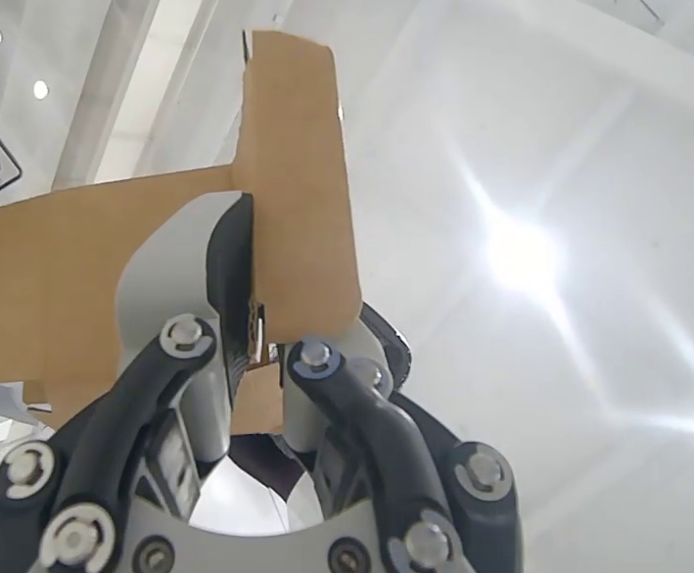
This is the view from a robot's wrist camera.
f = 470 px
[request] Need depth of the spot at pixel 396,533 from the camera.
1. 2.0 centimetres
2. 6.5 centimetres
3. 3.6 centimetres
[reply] 2
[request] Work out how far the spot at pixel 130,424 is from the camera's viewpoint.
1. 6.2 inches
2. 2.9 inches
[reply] 2
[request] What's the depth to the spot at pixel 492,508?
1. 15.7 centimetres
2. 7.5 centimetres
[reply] 2
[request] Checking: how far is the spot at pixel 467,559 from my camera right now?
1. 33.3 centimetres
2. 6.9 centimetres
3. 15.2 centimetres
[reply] 2
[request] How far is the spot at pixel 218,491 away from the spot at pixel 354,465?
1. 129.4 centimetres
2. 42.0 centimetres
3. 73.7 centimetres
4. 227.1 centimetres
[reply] 2
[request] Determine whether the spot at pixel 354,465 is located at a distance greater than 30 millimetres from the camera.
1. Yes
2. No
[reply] 1
